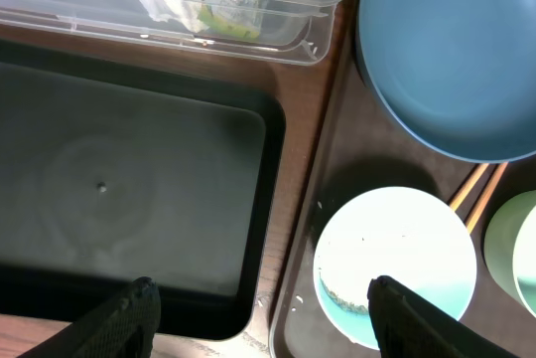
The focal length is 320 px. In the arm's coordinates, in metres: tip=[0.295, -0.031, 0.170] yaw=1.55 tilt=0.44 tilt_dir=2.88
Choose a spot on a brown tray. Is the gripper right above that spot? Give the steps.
Brown tray: pixel (370, 155)
Going straight down, the gripper lands at: (236, 213)
Gap right in the image ≈ 0.117 m
Gap up in the image ≈ 0.050 m
Image right, in the arm's axes = (cos(yaw), sin(yaw)) = (cos(1.55), sin(1.55)) = (0.021, 1.000)
Image up, in the arm's axes = (-sin(yaw), cos(yaw)) = (-1.000, 0.021)
Move = gap right × image right + gap up × image up = 0.117 × (0.021, 1.000) + 0.050 × (-1.000, 0.021) = (-0.048, 0.118) m
New position = tip + move = (0.295, -0.031) + (-0.048, 0.118) = (0.247, 0.087) m
Length of the move = √((-0.048)² + 0.118²) = 0.127 m
Lined up (within 0.02 m)? 0.127 ≥ 0.02, so no
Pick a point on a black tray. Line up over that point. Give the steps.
Black tray: pixel (110, 158)
Going straight down, the gripper lands at: (236, 213)
Gap right in the image ≈ -0.104 m
Gap up in the image ≈ 0.045 m
Image right, in the arm's axes = (cos(yaw), sin(yaw)) = (cos(1.55), sin(1.55)) = (0.021, 1.000)
Image up, in the arm's axes = (-sin(yaw), cos(yaw)) = (-1.000, 0.021)
Move = gap right × image right + gap up × image up = -0.104 × (0.021, 1.000) + 0.045 × (-1.000, 0.021) = (-0.047, -0.103) m
New position = tip + move = (0.295, -0.031) + (-0.047, -0.103) = (0.248, -0.134) m
Length of the move = √((-0.047)² + (-0.103)²) = 0.113 m
Lined up to begin with (within 0.02 m)? 0.113 ≥ 0.02, so no
